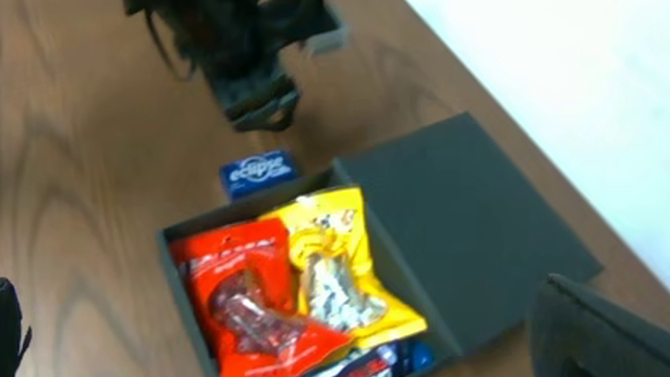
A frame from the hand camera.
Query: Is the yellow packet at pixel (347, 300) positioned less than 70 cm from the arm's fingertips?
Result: yes
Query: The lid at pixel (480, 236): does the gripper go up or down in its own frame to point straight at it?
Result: down
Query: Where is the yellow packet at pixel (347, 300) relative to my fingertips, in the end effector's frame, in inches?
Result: right: 2.7 / down: 9.8 / forward: 10.8
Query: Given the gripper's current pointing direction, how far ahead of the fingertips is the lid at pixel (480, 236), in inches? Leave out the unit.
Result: 12.8
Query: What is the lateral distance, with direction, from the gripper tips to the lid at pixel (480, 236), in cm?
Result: right: 19.6
